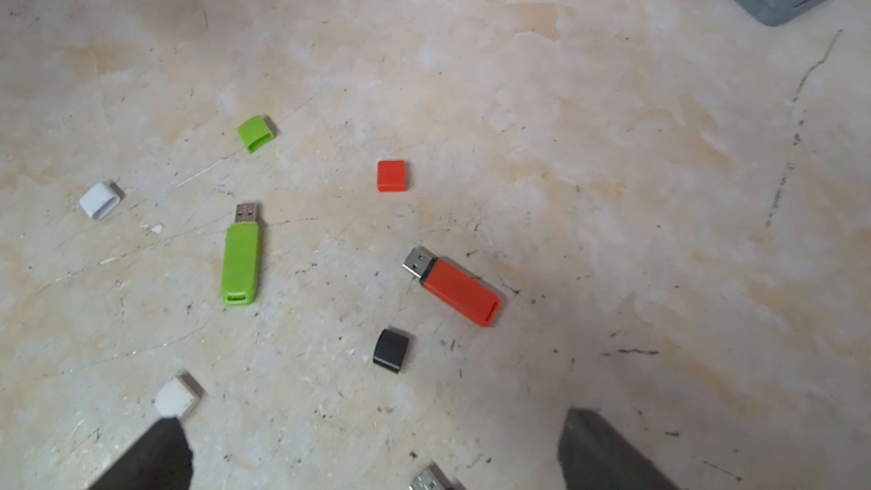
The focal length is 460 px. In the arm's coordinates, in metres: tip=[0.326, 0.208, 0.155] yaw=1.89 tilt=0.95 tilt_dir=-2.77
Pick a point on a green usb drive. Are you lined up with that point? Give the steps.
Green usb drive: at (244, 233)
Where the gripper would land if lowered vertically: (395, 454)
Offset right in the image ≈ -0.085 m
Offset up in the image ≈ 0.105 m
Image right, in the arm's axes = (cos(yaw), sin(yaw)) = (cos(1.89), sin(1.89)) = (-0.314, 0.949)
Image up, in the arm's axes = (-sin(yaw), cos(yaw)) = (-0.949, -0.314)
Move = offset right · image right + offset up · image up = -0.085 · (-0.314, 0.949) + 0.105 · (-0.949, -0.314) = (-0.073, -0.114) m
Target = tip + move = (0.326, 0.208) + (-0.073, -0.114) = (0.253, 0.094) m
Distance to move = √((-0.073)² + (-0.114)²) = 0.135 m
Lined up (within 0.02 m)? 0.135 ≥ 0.02, so no
